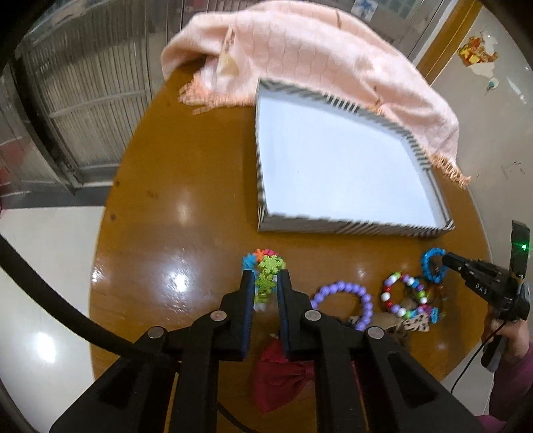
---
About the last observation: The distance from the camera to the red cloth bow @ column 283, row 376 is 129 mm.
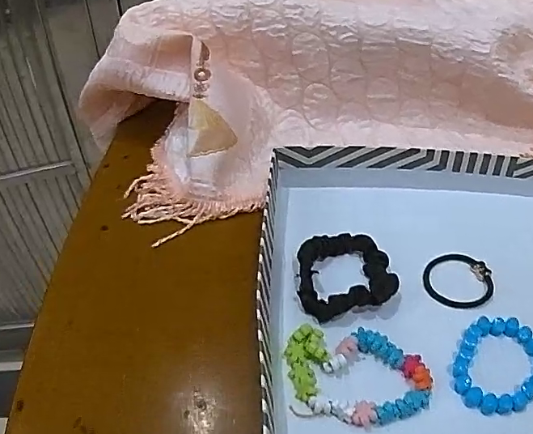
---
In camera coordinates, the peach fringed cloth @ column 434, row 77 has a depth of 394 mm.
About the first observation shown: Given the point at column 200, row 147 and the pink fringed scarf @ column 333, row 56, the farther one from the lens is the pink fringed scarf @ column 333, row 56.
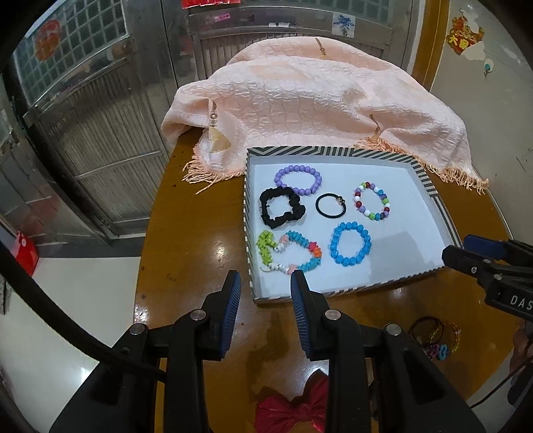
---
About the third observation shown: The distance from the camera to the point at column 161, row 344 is 63 mm.
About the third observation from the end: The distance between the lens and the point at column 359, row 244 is 213 mm.
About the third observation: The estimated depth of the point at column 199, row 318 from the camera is 74 mm.
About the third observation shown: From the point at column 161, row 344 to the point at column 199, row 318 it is 21 mm.
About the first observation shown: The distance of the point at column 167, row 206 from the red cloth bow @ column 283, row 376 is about 184 mm.
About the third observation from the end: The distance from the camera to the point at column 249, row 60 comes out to 282 mm.
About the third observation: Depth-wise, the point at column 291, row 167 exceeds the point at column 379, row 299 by 102 mm.
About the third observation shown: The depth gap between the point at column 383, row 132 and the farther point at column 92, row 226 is 586 mm.
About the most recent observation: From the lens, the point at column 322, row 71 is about 361 mm away.
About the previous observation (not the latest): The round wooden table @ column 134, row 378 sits 264 mm from the camera.
